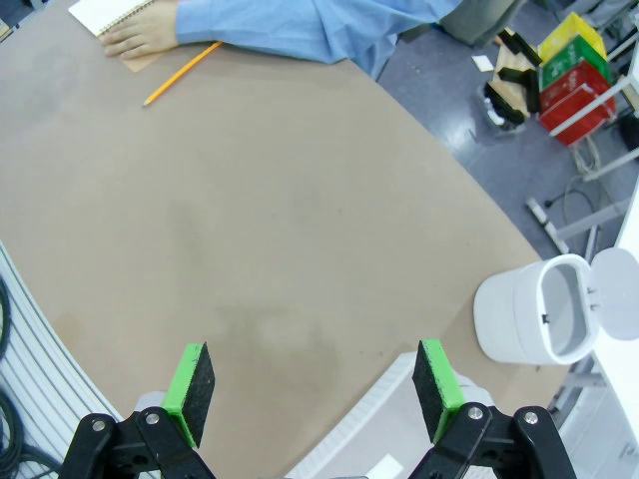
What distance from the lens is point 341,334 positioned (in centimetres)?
44.4

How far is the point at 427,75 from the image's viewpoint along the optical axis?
171.1cm

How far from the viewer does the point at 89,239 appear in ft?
1.33

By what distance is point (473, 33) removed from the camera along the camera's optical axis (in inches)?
67.43

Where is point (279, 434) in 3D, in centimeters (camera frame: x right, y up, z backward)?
(-4.9, -22.8, -40.2)

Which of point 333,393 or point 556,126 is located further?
point 556,126

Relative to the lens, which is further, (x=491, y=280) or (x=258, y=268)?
(x=491, y=280)

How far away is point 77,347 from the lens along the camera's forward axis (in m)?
0.37

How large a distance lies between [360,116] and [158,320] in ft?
1.32

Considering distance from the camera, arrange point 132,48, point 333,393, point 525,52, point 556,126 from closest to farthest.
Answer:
point 333,393
point 132,48
point 556,126
point 525,52

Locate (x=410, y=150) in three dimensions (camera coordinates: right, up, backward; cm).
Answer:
(13.8, 14.8, -52.5)

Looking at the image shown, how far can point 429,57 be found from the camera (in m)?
1.75

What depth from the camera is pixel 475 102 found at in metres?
1.74

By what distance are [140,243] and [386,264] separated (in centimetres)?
32.1

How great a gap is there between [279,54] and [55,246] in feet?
1.44

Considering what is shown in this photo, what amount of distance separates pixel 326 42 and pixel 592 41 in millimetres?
2317

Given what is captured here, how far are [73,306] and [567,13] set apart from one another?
158.24 inches

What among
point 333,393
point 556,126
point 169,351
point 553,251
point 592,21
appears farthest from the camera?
point 592,21

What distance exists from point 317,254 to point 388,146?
20.0cm

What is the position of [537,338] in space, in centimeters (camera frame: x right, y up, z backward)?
(25.4, -10.5, -36.0)

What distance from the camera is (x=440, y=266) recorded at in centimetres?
49.2

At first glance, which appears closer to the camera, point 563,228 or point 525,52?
point 563,228

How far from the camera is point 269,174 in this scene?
0.47 m
